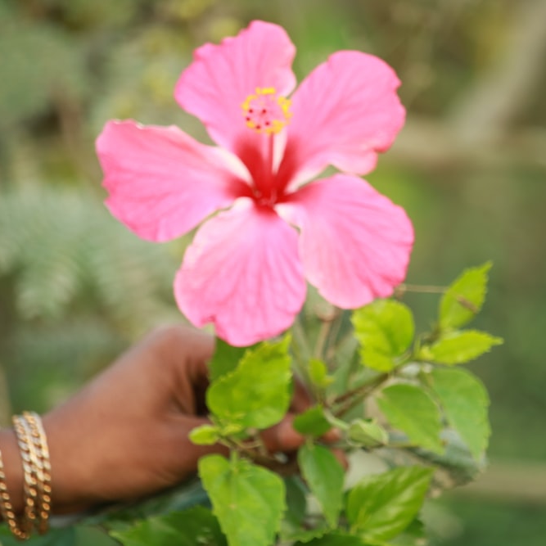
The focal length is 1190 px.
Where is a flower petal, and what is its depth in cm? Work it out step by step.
Location: (163, 179)
Opposite edges: (96, 148), (230, 204)
Apparent span = sqrt((230 - 96)^2 + (204 - 148)^2) = 145 px
True span ≈ 6.0 cm
Distance from the camera = focal length * true span / apparent span = 1190 * 6.0 / 145 = 49.2 cm
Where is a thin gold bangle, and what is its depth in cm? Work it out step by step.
Location: (40, 469)
Opposite edges: (33, 412), (47, 530)
Apparent span = sqrt((47 - 33)^2 + (530 - 412)^2) = 119 px
True span ≈ 5.8 cm
Distance from the camera = focal length * true span / apparent span = 1190 * 5.8 / 119 = 58.0 cm
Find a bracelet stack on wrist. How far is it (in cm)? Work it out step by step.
Location: (30, 472)
Opposite edges: (15, 415), (29, 536)
Apparent span = sqrt((29 - 15)^2 + (536 - 415)^2) = 122 px
True span ≈ 5.9 cm
Distance from the camera = focal length * true span / apparent span = 1190 * 5.9 / 122 = 57.5 cm
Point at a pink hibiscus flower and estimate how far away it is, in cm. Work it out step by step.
Location: (268, 183)
Opposite edges: (260, 21), (270, 336)
Apparent span = sqrt((270 - 260)^2 + (336 - 21)^2) = 315 px
True span ≈ 13.2 cm
Distance from the camera = focal length * true span / apparent span = 1190 * 13.2 / 315 = 49.9 cm
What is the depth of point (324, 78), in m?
0.51
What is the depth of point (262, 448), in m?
0.53
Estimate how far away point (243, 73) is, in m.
0.52
